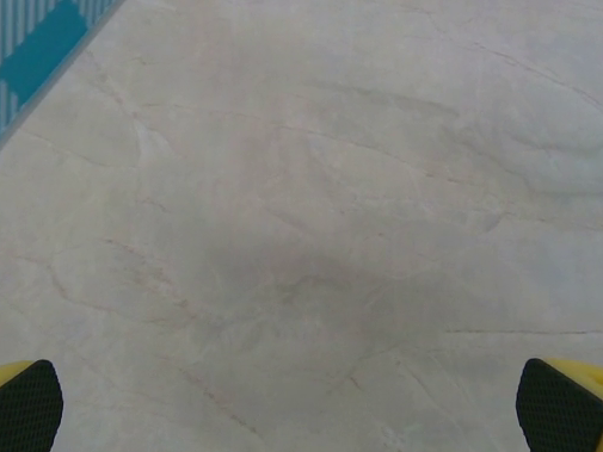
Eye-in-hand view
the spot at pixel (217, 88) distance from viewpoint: 10 in
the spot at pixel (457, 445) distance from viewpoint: 6 in
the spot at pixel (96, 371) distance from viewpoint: 7 in
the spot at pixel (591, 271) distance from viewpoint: 7 in
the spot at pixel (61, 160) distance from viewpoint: 10 in
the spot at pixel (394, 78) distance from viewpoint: 10 in
